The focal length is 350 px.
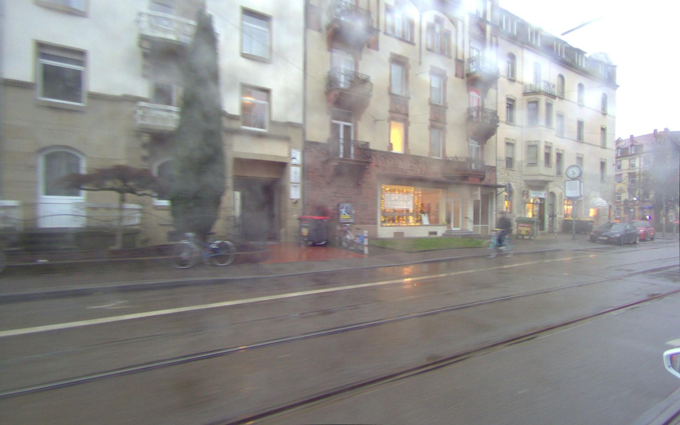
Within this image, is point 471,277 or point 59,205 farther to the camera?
point 59,205

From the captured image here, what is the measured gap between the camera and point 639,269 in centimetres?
1018

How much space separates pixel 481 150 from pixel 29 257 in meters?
25.9

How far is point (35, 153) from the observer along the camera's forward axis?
1274 cm

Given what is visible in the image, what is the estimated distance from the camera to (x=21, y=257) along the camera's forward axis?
869 centimetres

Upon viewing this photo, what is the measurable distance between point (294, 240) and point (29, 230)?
10.1 meters

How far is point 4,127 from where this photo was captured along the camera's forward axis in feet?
39.9

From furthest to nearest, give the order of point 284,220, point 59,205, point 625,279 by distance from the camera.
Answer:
point 284,220 > point 59,205 > point 625,279

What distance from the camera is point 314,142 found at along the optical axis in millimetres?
18566

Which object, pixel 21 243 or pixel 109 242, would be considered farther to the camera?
pixel 109 242

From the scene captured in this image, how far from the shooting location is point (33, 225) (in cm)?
1262

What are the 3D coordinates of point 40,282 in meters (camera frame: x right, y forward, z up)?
(-6.16, 7.10, -1.32)

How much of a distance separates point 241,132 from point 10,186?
8.47 meters

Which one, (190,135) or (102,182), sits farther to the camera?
(102,182)

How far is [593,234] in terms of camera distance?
23856 millimetres

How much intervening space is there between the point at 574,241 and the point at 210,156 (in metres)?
22.7

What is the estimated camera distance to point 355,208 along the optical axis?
2011 cm

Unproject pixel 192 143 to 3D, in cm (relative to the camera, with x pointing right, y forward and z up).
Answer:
(-437, 1016, 201)

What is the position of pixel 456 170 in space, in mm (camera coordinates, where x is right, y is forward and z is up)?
(7766, 23706, 2918)

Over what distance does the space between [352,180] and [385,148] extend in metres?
3.15

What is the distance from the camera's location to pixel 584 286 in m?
7.60

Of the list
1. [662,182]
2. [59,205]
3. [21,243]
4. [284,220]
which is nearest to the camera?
[21,243]

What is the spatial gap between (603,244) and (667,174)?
3838 centimetres
